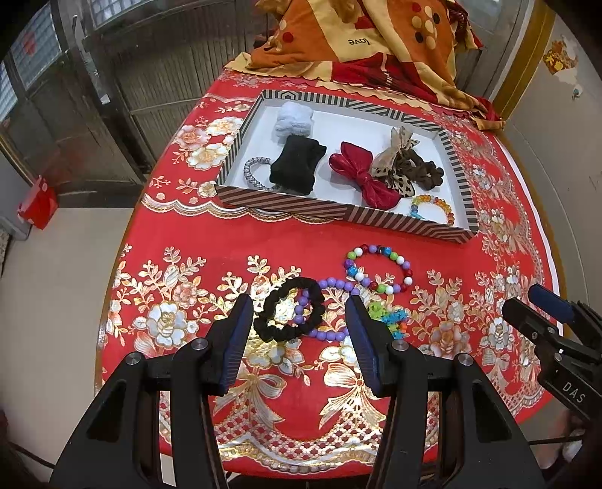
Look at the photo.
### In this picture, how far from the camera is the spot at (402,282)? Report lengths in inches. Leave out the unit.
9.4

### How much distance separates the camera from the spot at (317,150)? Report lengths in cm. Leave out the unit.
29.1

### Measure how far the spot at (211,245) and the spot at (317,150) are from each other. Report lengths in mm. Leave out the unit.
182

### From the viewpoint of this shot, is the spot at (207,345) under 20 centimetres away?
yes

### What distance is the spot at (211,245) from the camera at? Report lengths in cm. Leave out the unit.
24.8

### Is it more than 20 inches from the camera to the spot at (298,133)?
no

